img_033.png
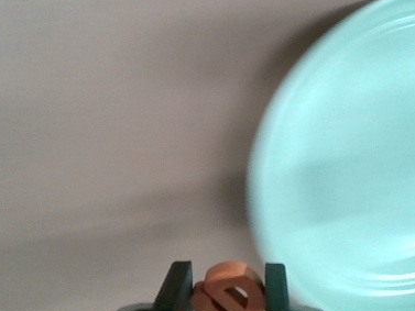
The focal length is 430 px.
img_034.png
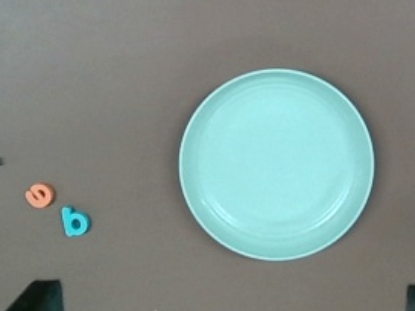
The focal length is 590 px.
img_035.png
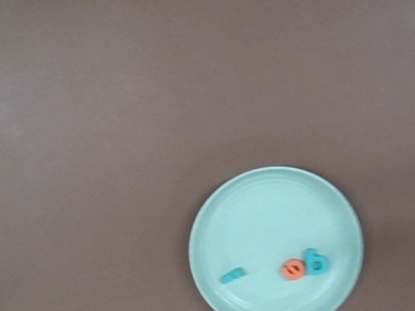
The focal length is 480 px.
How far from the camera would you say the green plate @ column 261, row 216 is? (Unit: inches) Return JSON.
{"value_in": 22.0}
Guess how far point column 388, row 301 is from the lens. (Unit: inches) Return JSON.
{"value_in": 22.1}
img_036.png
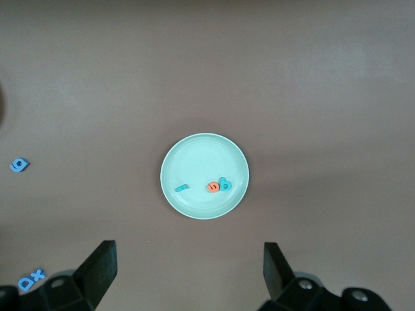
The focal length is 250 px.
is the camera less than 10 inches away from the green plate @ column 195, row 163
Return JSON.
{"value": false}
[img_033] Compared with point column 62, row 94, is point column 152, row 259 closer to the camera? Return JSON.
{"value": false}
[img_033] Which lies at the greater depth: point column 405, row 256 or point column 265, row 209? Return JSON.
{"value": "point column 405, row 256"}
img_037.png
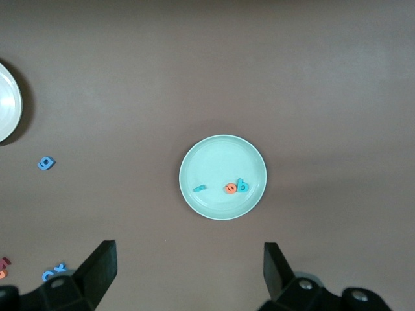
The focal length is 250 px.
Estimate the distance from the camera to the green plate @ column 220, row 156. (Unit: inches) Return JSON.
{"value_in": 22.9}
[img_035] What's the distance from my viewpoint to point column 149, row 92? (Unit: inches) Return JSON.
{"value_in": 22.0}
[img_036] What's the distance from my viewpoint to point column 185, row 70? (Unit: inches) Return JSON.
{"value_in": 21.5}
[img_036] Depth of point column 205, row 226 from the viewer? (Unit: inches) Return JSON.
{"value_in": 23.9}
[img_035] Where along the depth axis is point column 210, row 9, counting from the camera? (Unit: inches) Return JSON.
{"value_in": 21.6}
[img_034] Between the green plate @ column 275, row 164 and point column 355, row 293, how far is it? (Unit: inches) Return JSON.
{"value_in": 6.5}
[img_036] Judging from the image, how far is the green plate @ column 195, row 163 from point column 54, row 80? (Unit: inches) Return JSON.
{"value_in": 13.7}
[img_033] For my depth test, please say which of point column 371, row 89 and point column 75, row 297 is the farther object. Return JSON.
{"value": "point column 75, row 297"}
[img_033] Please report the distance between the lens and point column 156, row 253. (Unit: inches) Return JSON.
{"value_in": 9.7}
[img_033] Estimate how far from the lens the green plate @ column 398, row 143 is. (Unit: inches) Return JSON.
{"value_in": 8.9}
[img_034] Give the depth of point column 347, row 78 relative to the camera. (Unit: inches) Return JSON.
{"value_in": 23.6}
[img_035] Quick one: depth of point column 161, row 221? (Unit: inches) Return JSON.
{"value_in": 22.4}
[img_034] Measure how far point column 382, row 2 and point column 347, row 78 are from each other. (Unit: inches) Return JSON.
{"value_in": 3.4}
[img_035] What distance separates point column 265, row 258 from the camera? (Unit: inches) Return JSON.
{"value_in": 22.1}
